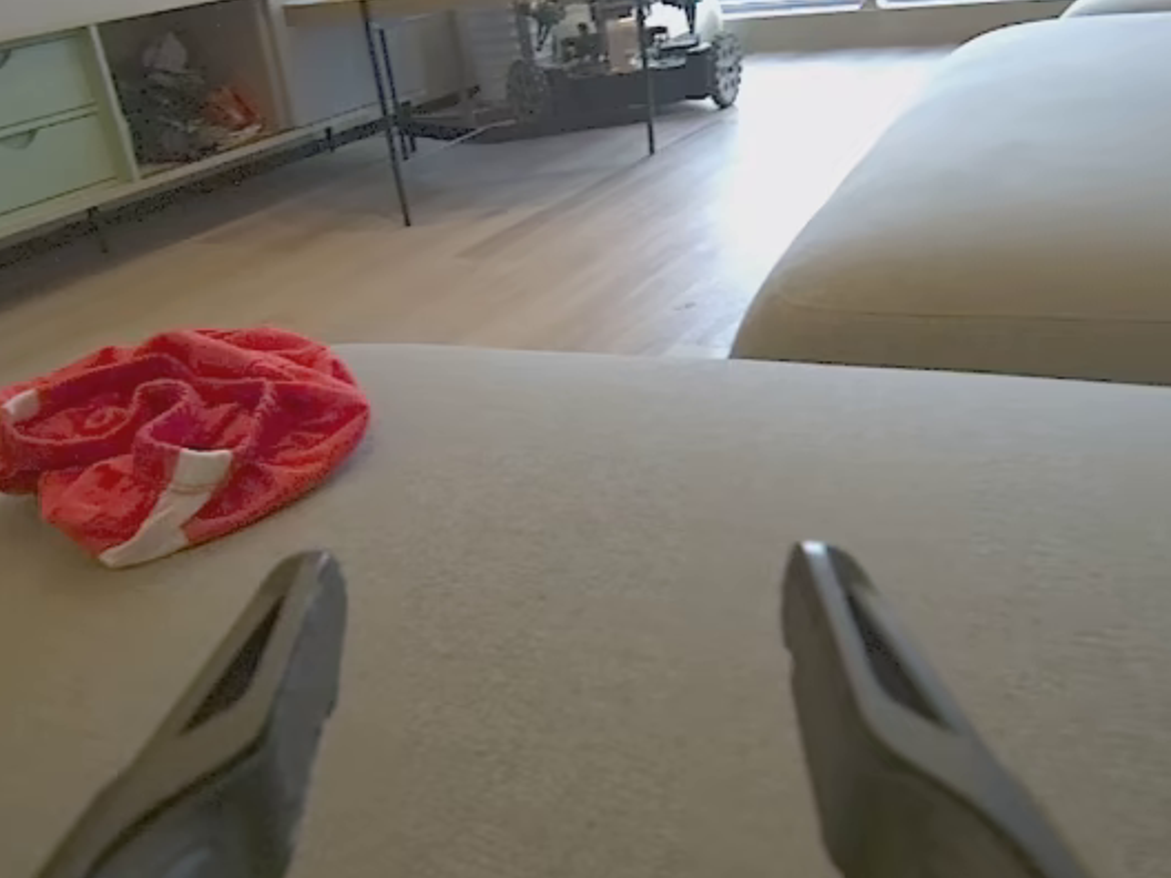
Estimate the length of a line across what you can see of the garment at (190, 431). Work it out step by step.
Real span ≈ 14.3 cm
Opposite edges: (30, 494), (346, 370)
Span in the image = sqrt((346 - 30)^2 + (494 - 370)^2) = 339 px
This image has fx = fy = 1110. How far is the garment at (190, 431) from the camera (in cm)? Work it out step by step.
Depth = focal length * real span / span in the image = 1110 * 14.3 / 339 = 46.8 cm
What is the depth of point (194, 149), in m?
2.621
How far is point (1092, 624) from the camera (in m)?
0.311
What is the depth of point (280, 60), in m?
2.661
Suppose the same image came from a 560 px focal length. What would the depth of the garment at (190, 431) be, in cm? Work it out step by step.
Depth = focal length * real span / span in the image = 560 * 14.3 / 339 = 23.6 cm
